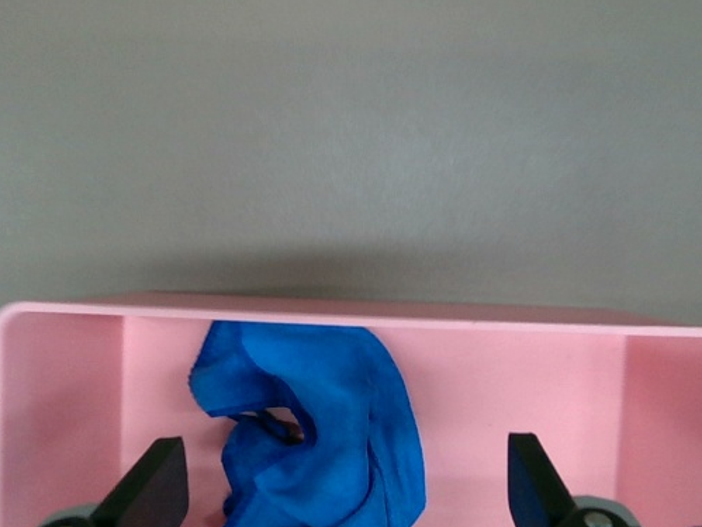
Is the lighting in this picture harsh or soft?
Fairly soft
What is the depth value of the bin floor at (563, 387) in meters?
It's 0.326 m away.
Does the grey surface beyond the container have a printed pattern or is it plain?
It's plain
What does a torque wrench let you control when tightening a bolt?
It lets you control how much turning force is applied to the bolt.
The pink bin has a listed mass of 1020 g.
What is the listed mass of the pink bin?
The pink bin's listed mass is 1020 g.
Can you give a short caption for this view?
A crumpled blue cloth lies in a pink bin between two dark gripper fingers.
